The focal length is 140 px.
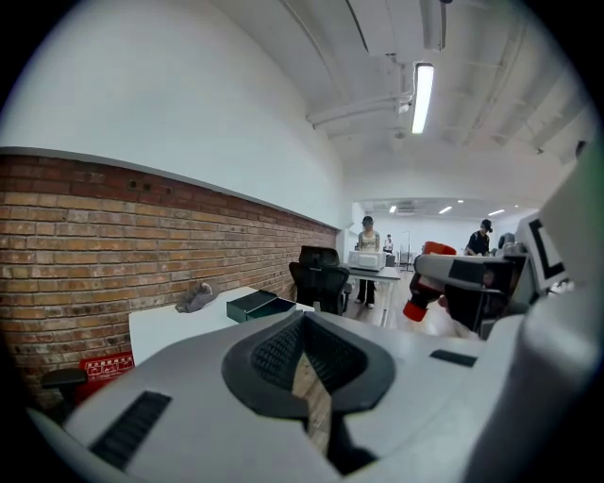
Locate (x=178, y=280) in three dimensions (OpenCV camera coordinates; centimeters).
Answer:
(-68.8, 22.2, 64.1)

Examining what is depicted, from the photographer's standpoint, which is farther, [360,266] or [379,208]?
[379,208]

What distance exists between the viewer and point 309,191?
66.15 inches

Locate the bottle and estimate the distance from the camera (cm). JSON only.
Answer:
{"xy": [421, 289], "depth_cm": 13.1}

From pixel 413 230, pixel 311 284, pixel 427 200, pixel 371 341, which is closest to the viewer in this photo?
pixel 371 341

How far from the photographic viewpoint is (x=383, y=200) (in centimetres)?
282.8

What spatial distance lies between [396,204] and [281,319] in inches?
237.96

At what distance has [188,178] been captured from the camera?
1.880 ft

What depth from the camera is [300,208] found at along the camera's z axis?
151.1 cm

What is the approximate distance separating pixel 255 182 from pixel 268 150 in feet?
1.126

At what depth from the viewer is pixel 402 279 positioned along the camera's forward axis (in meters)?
4.279

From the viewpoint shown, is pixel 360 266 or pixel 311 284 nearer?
pixel 311 284

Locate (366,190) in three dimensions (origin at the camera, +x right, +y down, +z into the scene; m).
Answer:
(1.454, -1.144, 2.899)

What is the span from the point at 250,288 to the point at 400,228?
5814mm

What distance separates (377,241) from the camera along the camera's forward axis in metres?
2.321

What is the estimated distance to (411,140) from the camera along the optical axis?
2038 millimetres

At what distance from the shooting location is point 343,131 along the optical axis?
82.39 inches

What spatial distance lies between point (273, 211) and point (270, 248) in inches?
13.94
